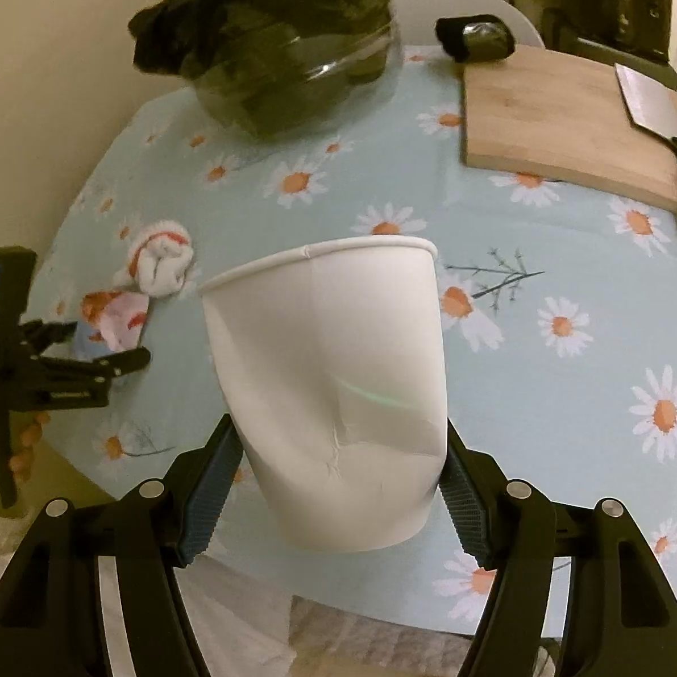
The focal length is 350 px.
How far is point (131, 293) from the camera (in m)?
0.274
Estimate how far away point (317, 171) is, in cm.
29.1
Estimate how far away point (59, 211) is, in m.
0.445
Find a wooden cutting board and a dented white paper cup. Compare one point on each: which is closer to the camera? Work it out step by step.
Wooden cutting board: at (570, 120), depth ≈ 22.1 cm
Dented white paper cup: at (331, 386), depth ≈ 8.4 cm
Depths: 8.4 < 22.1
Answer: dented white paper cup
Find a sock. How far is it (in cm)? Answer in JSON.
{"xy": [161, 258], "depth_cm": 26.3}
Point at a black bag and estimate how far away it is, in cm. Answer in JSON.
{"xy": [286, 52], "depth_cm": 20.6}
